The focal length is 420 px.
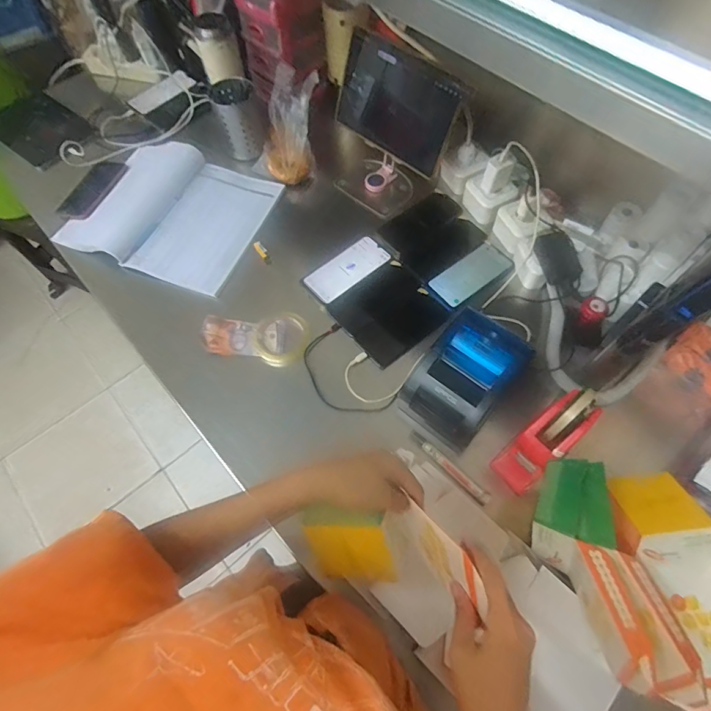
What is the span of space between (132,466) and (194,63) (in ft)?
3.919

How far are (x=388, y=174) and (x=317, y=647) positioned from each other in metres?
0.829

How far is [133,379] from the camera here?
5.053ft

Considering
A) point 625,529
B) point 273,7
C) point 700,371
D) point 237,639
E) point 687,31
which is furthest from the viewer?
point 273,7

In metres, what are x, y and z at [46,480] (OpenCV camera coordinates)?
(-0.985, 0.400, 1.363)

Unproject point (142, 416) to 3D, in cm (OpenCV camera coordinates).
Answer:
(-74.2, 21.3, 149.1)

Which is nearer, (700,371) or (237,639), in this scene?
(237,639)

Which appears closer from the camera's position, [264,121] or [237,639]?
[237,639]

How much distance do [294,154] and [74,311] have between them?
1282 mm

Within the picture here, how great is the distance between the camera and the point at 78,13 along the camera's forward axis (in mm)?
1476

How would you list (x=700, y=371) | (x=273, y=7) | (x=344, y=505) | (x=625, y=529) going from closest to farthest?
(x=344, y=505) → (x=625, y=529) → (x=700, y=371) → (x=273, y=7)

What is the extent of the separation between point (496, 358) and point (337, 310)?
29.5cm

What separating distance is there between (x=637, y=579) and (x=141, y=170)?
1.075m

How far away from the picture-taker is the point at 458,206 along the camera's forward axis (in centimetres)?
87.4

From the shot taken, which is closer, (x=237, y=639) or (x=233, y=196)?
(x=237, y=639)

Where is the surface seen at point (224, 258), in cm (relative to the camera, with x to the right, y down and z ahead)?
(-24.5, -18.3, 80.4)

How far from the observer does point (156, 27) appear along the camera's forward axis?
1.010 meters

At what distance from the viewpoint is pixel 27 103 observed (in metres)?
1.098

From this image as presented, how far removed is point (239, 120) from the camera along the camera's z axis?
90.1cm

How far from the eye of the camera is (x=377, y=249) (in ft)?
2.672

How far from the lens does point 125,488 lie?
1378mm

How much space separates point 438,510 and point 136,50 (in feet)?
4.059

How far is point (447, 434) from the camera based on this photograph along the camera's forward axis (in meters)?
0.617
